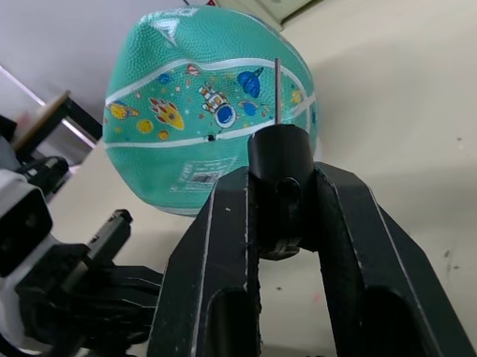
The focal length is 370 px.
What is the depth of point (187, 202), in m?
0.27
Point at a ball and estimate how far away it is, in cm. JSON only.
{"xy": [190, 93], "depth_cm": 29.5}
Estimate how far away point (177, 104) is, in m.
0.30
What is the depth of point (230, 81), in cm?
24.9
